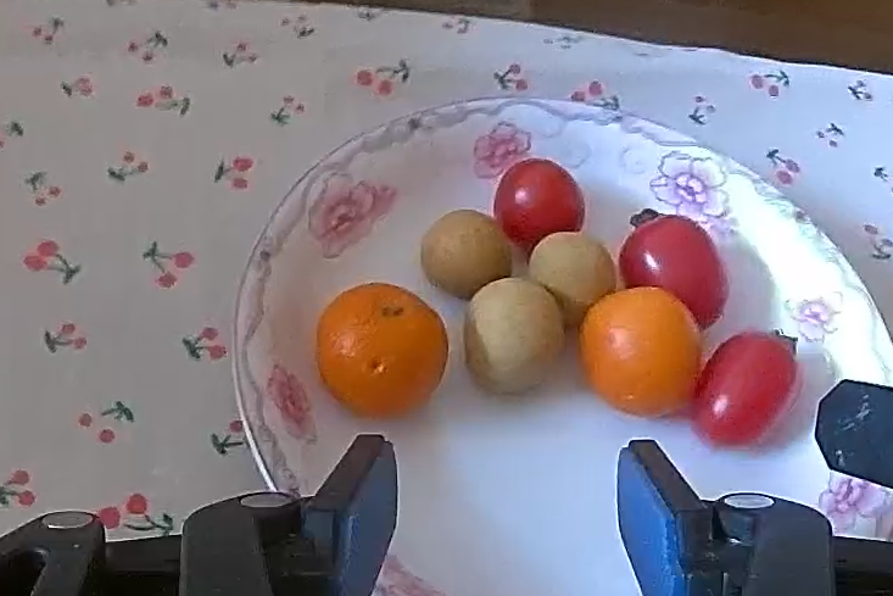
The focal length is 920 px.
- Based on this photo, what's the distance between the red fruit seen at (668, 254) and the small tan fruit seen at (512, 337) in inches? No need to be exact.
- 2 inches
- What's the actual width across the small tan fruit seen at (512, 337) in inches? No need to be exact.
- 1 inch
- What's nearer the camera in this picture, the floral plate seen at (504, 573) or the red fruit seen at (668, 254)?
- The floral plate
